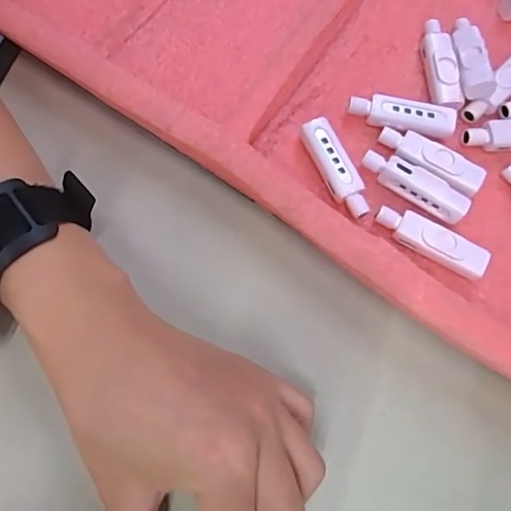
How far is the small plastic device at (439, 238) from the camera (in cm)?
25.7
